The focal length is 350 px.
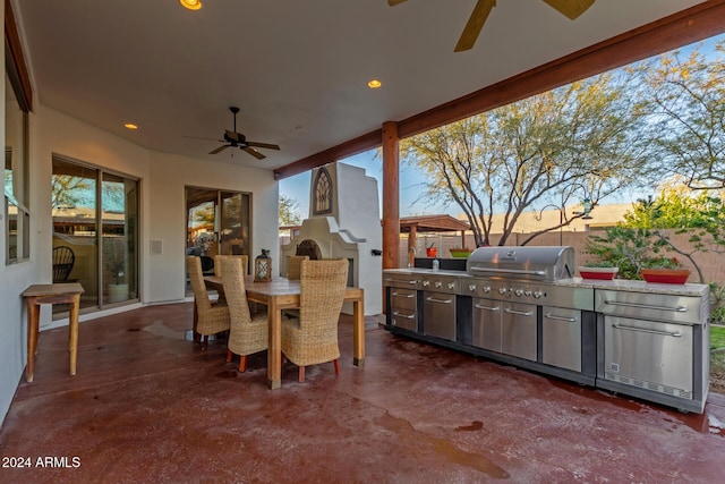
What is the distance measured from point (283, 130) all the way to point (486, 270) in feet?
12.5

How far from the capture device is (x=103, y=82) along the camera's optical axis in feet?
12.8

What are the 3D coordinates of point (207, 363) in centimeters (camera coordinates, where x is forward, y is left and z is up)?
(337, 148, -116)

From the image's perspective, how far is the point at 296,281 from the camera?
12.7 feet

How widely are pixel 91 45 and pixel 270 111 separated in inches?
78.5

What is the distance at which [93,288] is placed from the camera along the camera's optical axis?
556 centimetres

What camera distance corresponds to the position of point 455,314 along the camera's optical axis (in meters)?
3.74

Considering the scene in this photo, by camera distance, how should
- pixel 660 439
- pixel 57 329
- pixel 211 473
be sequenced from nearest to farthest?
1. pixel 211 473
2. pixel 660 439
3. pixel 57 329

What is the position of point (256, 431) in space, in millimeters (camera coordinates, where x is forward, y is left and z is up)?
(2141, 645, -1152)

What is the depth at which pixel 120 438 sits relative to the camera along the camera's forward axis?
81.0 inches

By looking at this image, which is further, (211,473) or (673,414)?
(673,414)

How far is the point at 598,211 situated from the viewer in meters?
4.25

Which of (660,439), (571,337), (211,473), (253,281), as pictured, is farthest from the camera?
(253,281)

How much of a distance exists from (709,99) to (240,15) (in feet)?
13.8

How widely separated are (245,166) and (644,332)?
24.7ft

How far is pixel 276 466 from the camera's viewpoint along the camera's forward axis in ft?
5.93

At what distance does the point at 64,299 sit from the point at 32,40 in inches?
91.2

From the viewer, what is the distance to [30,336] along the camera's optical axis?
9.78ft

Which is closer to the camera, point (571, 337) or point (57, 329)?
point (571, 337)

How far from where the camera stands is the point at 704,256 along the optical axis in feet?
10.6

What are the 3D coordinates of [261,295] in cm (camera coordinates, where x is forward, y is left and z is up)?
(298, 86, -45)

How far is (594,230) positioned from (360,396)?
10.9 feet

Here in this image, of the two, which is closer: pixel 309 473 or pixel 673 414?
pixel 309 473
